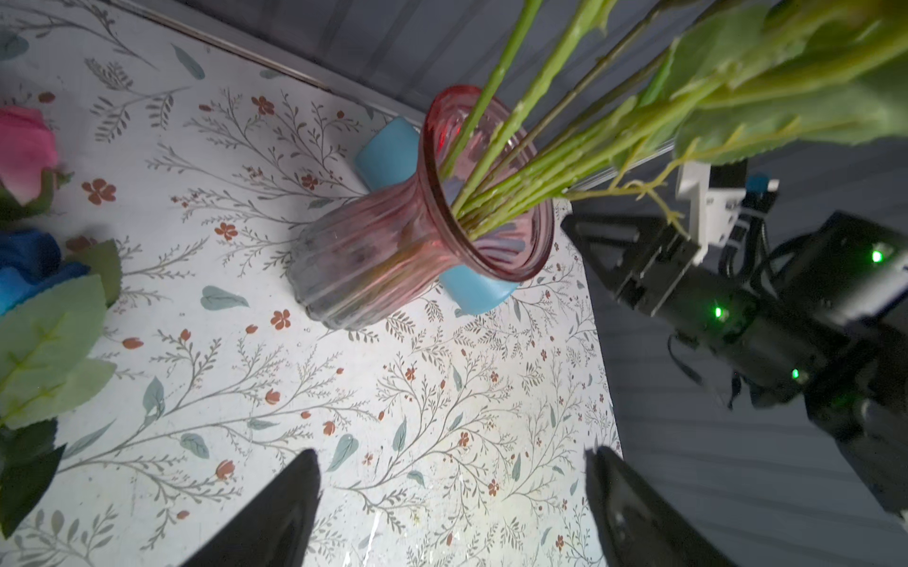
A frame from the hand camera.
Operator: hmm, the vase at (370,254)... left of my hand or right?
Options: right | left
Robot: left
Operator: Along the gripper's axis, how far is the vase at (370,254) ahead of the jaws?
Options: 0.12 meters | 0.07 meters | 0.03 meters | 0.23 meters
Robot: 0.12 meters
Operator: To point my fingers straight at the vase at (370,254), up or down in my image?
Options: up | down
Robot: up
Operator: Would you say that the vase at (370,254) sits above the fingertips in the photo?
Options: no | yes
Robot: yes
